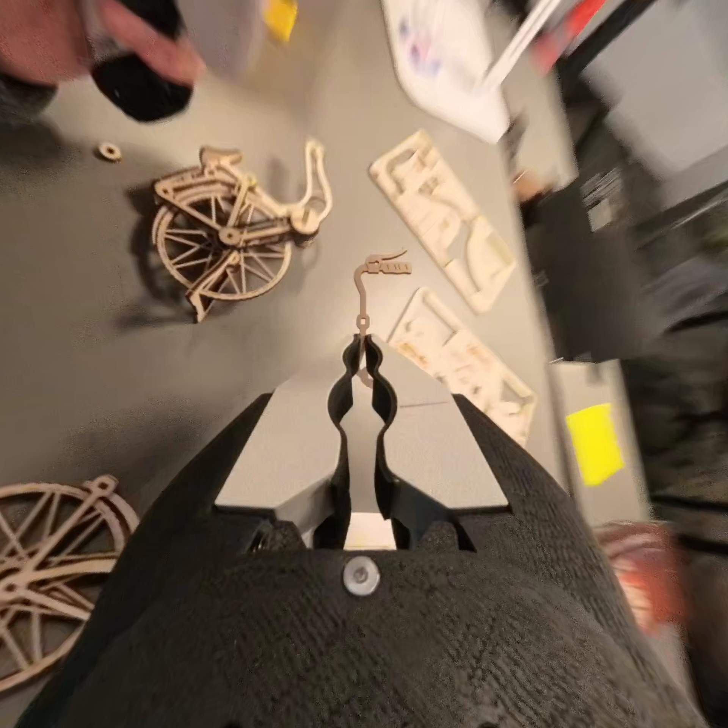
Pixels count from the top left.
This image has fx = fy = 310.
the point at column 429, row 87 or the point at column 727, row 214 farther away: The point at column 727, row 214
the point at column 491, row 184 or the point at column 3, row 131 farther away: The point at column 491, row 184
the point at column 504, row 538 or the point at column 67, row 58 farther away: The point at column 67, row 58
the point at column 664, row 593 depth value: 12.8 inches
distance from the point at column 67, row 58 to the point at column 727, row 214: 239.4 inches
